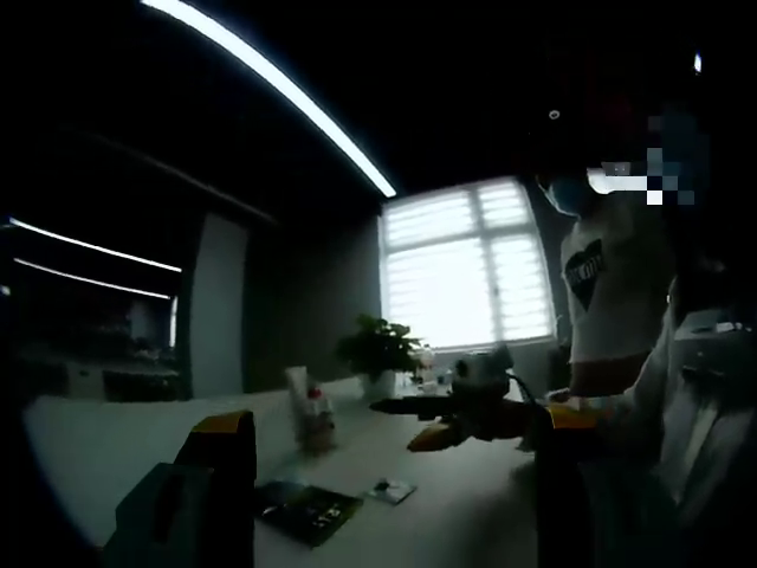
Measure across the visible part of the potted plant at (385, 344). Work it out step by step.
Actual span ~ 28.6 cm
Edge pixels: (358, 374), (403, 325)
Span in pixels = sqrt((403 - 358)**2 + (374 - 325)**2) = 67 px
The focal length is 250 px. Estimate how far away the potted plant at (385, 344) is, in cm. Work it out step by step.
Distance = focal length * actual span / span in pixels = 250 * 28.6 / 67 = 106.7 cm
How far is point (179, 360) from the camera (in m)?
2.02
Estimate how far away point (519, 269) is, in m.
2.26
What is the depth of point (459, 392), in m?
0.32
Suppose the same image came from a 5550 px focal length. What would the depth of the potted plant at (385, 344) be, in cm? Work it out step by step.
Distance = focal length * actual span / span in pixels = 5550 * 28.6 / 67 = 2369.1 cm
